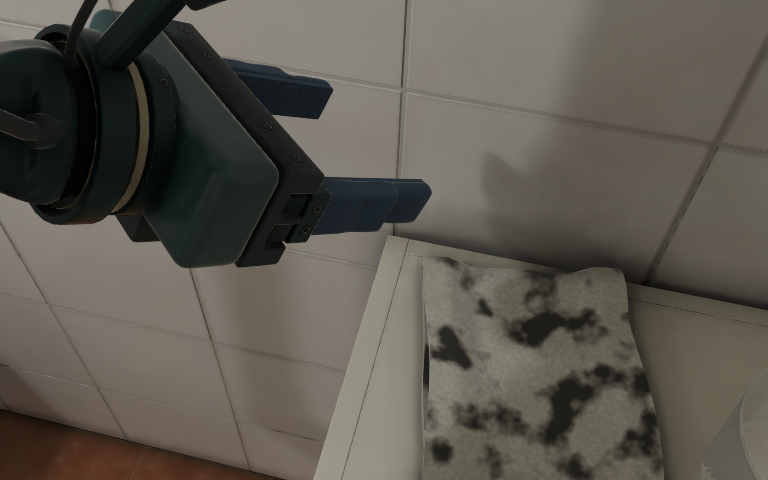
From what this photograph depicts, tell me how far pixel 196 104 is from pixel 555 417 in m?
0.335

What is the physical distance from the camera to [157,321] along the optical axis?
838mm

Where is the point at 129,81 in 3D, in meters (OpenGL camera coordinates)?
(-0.084, 0.053, -0.244)

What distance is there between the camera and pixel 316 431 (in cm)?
96.7

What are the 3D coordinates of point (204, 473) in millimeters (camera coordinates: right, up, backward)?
(-277, -361, -1138)

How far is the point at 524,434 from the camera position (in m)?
0.486

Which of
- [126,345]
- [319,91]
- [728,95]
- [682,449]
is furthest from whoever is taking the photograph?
[126,345]

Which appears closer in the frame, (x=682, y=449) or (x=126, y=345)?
(x=682, y=449)

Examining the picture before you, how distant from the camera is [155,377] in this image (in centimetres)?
95.7

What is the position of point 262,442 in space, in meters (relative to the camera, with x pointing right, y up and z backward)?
(-0.172, -0.286, -1.040)

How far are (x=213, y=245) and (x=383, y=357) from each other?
0.950ft

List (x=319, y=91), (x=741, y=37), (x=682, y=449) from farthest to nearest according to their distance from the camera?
(x=682, y=449) → (x=741, y=37) → (x=319, y=91)

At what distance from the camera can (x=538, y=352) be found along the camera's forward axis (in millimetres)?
526

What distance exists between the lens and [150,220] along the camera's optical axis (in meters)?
0.274

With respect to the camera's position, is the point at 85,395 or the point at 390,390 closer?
the point at 390,390

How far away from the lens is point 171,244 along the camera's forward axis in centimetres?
26.6

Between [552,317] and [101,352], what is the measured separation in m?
0.629

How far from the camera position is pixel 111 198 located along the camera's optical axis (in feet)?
0.821

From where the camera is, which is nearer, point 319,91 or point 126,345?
point 319,91

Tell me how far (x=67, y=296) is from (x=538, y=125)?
0.599m

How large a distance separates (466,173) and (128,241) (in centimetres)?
36.3

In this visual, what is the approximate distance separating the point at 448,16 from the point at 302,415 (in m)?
0.625

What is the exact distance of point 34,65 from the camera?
22.8cm
